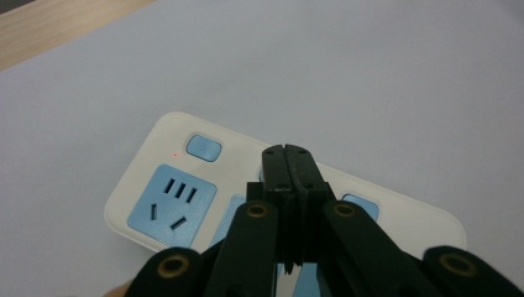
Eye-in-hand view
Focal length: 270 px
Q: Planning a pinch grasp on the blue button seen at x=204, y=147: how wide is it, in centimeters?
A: 1.1 centimeters
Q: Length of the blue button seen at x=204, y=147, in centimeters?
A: 1.7 centimeters
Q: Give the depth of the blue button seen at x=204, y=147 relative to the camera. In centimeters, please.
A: 14.3 centimeters
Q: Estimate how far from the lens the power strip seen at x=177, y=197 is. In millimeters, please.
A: 133 millimeters
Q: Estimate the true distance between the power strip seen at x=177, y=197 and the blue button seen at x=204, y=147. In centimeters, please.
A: 2.9 centimeters
